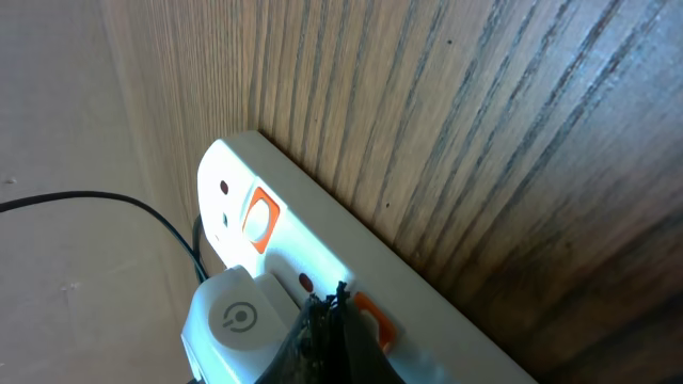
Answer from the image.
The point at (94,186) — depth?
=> 39.7 centimetres
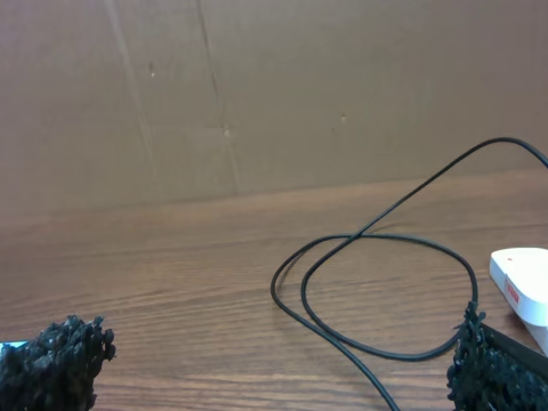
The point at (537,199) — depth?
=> 48.3 centimetres
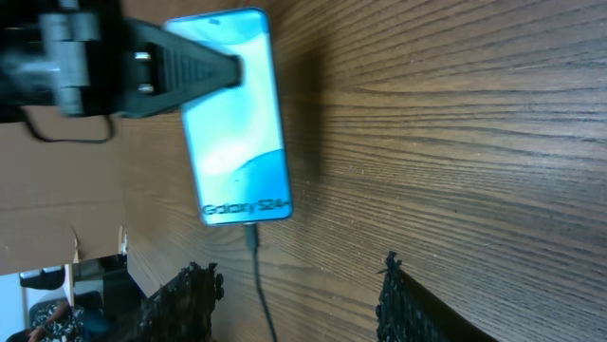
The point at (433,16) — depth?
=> 19.9 centimetres
